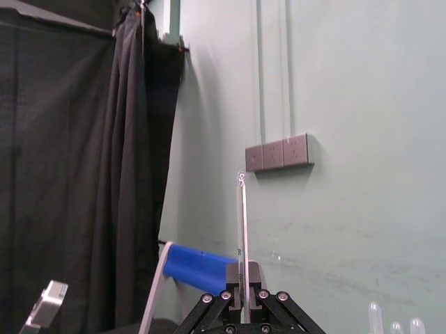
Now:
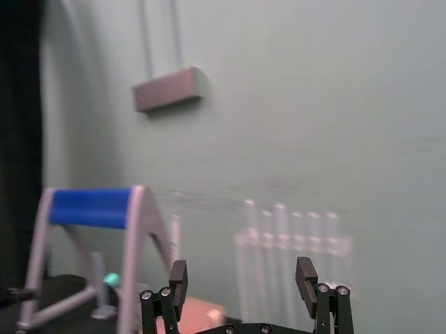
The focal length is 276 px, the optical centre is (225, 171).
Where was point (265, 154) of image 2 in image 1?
[385, 232]
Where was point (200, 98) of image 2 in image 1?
[312, 164]
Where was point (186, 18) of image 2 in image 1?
[302, 88]
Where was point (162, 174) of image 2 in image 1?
[265, 235]
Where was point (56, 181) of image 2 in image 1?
[169, 224]
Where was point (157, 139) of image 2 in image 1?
[264, 199]
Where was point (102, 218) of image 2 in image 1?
[210, 284]
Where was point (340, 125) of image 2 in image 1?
out of view
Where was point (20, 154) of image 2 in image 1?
[148, 202]
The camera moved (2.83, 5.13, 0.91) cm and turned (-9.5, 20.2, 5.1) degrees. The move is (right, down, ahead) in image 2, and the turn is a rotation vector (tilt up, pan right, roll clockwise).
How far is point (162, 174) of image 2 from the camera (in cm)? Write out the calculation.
Match in image 1: (265, 235)
Lens distortion: small
With the camera's turn undone = (265, 235) rotated by (9.5, -20.2, -5.1) degrees = (170, 189)
Disparity in y = 189 - 174 = 15 px
Pixels from centre = 189 - 171 = 18 px
Depth = (focal length × move down - pixels from centre × move ahead) / disparity = (276 × 5.13 - 18 × 0.91) / 15 = (1415.88 - 16.38) / 15 = 1399.5 / 15 = 93.3 cm
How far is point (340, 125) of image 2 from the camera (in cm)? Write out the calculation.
Match in image 1: out of view, so can't triangulate
Depth ≈ 63.0 cm
